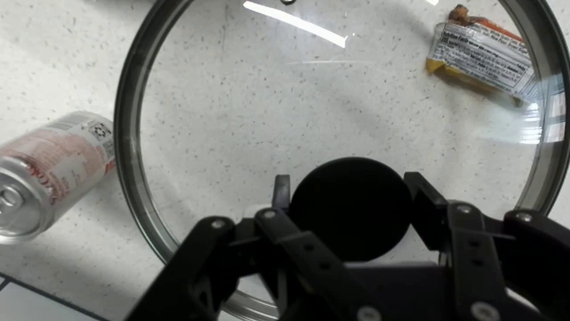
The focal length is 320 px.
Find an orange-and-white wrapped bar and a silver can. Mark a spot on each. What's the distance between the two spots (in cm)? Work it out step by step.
Orange-and-white wrapped bar: pixel (485, 55), depth: about 23.5 cm
Silver can: pixel (62, 165), depth: about 20.4 cm
Offset in the image plane: about 29.5 cm
Depth offset = 23.5 - 20.4 = 3.1 cm
Straight-line distance = sqrt(offset in the image plane^2 + depth offset^2) = sqrt(29.5^2 + 3.1^2) = 29.7 cm
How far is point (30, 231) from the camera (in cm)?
19.6
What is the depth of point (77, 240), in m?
0.322
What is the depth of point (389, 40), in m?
0.254
